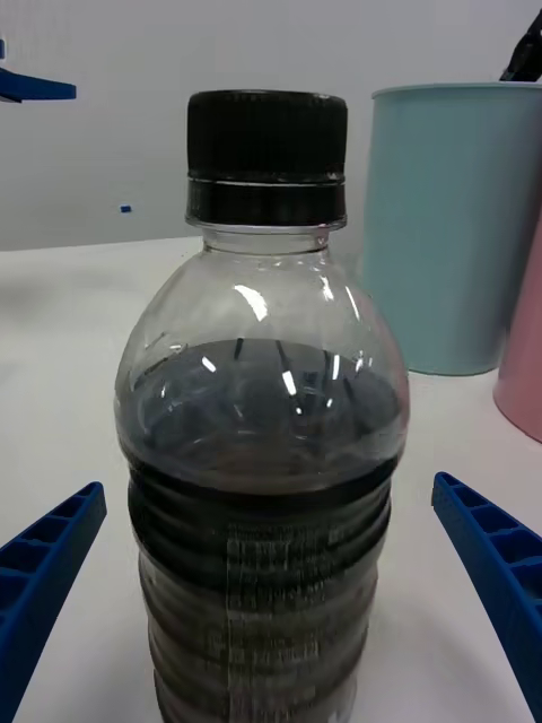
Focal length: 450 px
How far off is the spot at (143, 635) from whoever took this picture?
Along the camera's viewing axis, the spot at (143, 635) is 173 millimetres out.
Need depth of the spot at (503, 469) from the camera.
Looking through the camera, the spot at (503, 469) is about 274 millimetres away.
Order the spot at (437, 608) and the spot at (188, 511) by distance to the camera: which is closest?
For the spot at (437, 608) versus the spot at (188, 511), closer to the camera is the spot at (188, 511).
